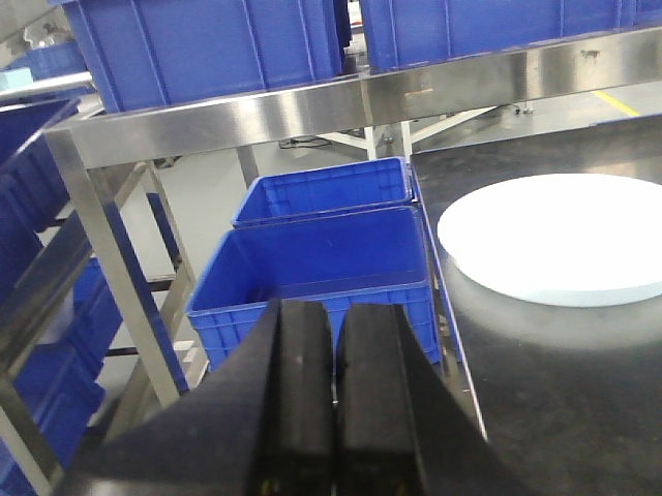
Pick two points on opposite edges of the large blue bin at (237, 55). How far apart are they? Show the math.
Physical span ≈ 32.2 cm
Edges: (84, 55), (340, 55)
Span in pixels = 340 - 84 = 256 px
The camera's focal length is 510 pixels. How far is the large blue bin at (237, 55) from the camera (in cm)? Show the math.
Depth = focal length · physical span / span in pixels = 510 · 32.2 / 256 = 64.1 cm
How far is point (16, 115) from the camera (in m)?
1.174
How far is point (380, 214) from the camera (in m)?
1.109
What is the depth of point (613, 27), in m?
0.607
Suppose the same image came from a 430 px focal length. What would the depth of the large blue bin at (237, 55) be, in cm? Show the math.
Depth = focal length · physical span / span in pixels = 430 · 32.2 / 256 = 54.1 cm
